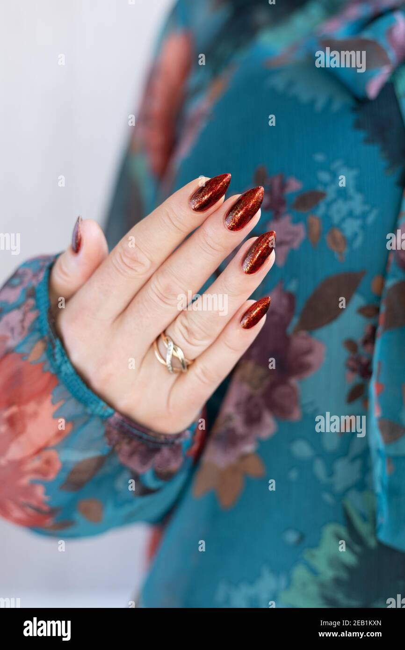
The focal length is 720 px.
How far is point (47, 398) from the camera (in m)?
0.348
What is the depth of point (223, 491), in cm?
38.6
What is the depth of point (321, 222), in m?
0.371
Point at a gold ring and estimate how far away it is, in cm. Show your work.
Position in the image: (171, 354)
Opposite edges: (157, 336), (186, 371)
Apparent size = sqrt((186 - 157)^2 + (371 - 336)^2) = 45 px
Actual size ≈ 2.2 cm
Depth = focal length * actual size / apparent size = 720 * 2.2 / 45 = 35.2 cm
